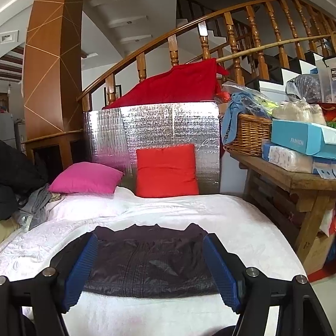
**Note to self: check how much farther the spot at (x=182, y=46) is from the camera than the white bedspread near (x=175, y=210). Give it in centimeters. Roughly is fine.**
Approximately 280cm

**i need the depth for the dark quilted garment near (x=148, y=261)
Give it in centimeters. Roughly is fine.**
Approximately 44cm

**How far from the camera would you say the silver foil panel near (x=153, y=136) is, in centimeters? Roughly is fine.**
Approximately 129cm

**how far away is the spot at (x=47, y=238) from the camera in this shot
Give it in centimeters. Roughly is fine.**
Approximately 63cm

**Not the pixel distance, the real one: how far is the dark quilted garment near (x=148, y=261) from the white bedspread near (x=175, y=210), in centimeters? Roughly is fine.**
Approximately 44cm

